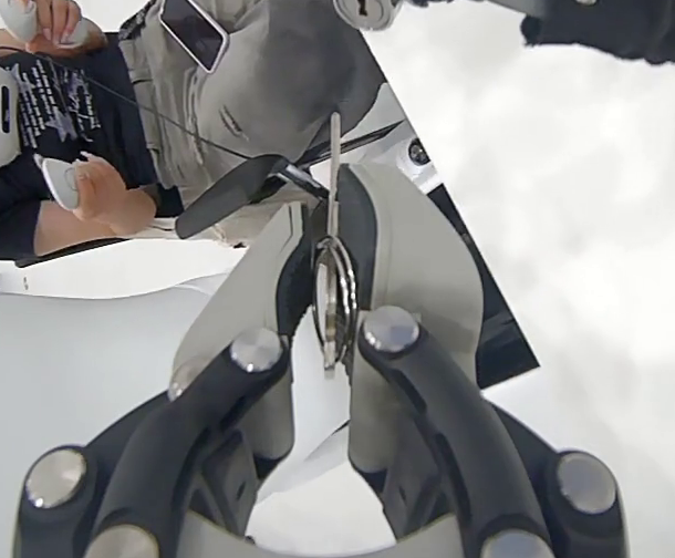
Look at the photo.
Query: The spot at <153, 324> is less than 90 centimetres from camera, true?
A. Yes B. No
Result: A.
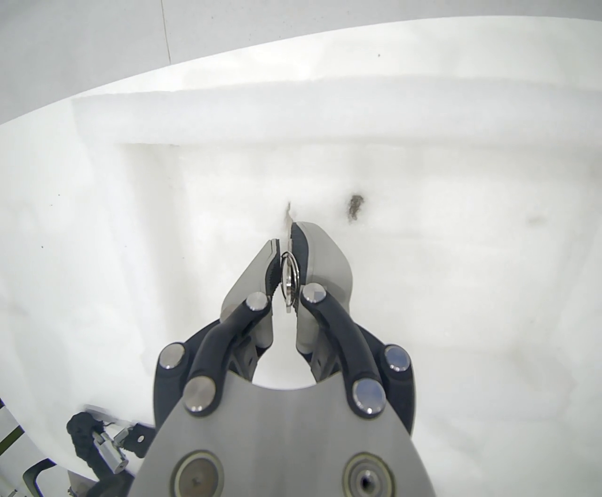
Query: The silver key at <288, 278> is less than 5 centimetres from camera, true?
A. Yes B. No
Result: B.
